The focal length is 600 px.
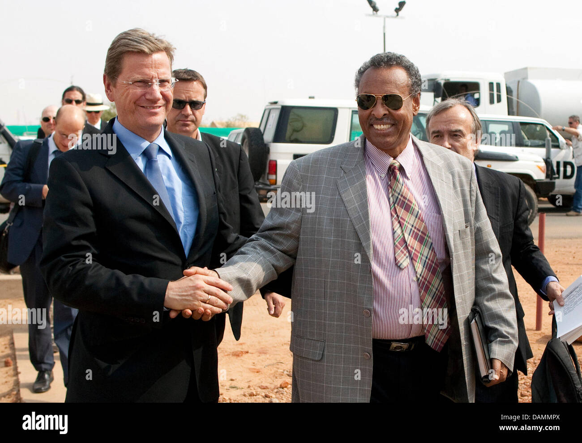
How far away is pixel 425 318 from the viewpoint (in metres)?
2.37

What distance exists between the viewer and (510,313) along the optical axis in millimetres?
2482

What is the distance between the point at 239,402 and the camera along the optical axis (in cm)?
425

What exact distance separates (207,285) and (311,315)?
47 centimetres

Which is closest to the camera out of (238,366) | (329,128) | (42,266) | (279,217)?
(42,266)

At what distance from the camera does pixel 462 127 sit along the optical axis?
3273 millimetres

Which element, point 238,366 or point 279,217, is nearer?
point 279,217

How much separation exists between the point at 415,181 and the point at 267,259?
2.31 feet

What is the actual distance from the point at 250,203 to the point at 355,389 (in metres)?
1.47

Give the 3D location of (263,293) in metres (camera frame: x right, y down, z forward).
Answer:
(-0.13, 0.34, 2.79)

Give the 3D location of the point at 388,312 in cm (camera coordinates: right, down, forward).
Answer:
(38, 35, 232)

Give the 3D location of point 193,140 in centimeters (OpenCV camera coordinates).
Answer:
(-43, -36, 264)

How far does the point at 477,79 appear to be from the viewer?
15992mm

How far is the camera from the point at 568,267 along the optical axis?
8070 mm

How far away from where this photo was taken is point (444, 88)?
15.8 metres

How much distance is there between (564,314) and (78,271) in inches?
79.3

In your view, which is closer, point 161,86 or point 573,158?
point 161,86

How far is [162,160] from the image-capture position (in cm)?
237

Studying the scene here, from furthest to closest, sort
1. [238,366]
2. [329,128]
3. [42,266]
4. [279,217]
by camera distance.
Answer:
[329,128] → [238,366] → [279,217] → [42,266]

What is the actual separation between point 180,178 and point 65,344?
269cm

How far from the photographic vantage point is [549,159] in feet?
42.1

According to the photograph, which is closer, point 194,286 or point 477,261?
point 194,286
